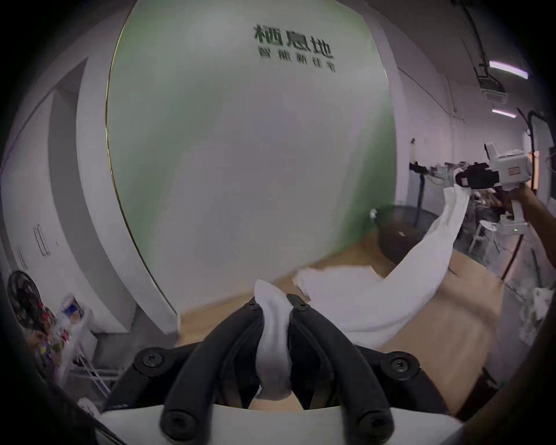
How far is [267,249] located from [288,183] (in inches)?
8.34

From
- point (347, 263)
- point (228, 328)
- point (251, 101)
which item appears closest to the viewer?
point (228, 328)

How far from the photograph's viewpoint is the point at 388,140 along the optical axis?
0.62 meters

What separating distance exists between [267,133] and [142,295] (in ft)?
1.94

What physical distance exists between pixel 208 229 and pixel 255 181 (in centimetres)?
17.5

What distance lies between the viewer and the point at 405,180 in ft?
5.46

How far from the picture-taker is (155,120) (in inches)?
10.20

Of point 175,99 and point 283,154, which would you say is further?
point 283,154

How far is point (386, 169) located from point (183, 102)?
0.84 metres

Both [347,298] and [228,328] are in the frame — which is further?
[347,298]

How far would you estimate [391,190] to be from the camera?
29.13 inches

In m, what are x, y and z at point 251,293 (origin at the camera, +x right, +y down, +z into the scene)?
(-0.092, 0.240, 0.529)

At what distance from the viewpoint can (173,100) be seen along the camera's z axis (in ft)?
0.86

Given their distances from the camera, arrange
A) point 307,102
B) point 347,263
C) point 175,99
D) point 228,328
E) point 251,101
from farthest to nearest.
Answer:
point 347,263, point 307,102, point 251,101, point 175,99, point 228,328

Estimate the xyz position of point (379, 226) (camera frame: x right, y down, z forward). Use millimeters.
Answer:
(393, 12, 564)

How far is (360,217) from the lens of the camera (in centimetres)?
66.7

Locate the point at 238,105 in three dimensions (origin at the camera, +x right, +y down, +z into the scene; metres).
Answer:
(-0.099, -0.295, 0.336)

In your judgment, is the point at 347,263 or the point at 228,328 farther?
the point at 347,263

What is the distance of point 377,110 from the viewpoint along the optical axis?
540 mm

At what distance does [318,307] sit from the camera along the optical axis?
425mm

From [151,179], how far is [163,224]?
0.12m

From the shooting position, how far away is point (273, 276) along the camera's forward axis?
0.56 meters

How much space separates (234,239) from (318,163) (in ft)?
1.14
